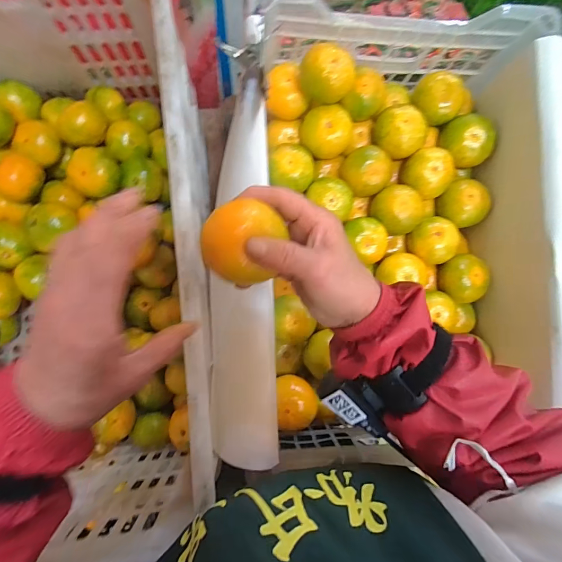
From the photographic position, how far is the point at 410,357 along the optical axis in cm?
26.6

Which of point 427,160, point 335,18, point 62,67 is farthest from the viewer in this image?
point 62,67

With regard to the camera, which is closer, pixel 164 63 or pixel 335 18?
pixel 164 63

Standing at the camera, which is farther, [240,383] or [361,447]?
[361,447]

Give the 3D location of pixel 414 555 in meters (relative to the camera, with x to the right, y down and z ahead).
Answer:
(0.080, 0.165, 0.210)

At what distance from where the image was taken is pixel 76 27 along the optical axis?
0.447 m

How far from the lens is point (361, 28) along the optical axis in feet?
1.353

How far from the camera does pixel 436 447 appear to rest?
27.6 centimetres

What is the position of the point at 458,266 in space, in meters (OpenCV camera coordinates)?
(0.240, -0.019, 0.472)

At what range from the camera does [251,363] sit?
354 mm

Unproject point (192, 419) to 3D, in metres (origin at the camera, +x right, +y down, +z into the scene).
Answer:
(-0.077, 0.120, 0.303)

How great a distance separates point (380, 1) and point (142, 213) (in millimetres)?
708

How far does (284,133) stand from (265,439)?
1.281 feet

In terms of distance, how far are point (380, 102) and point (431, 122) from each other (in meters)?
0.080

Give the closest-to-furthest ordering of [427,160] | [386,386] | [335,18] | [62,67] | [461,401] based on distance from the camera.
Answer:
[461,401], [386,386], [335,18], [427,160], [62,67]

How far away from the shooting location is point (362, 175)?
45.7 centimetres

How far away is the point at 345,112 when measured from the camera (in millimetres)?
464

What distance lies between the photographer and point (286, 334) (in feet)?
1.436

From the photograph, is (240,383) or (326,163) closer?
(240,383)

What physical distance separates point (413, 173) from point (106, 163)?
0.421 meters

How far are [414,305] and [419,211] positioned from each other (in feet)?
0.814

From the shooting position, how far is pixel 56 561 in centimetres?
29.6

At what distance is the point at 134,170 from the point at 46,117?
6.36 inches
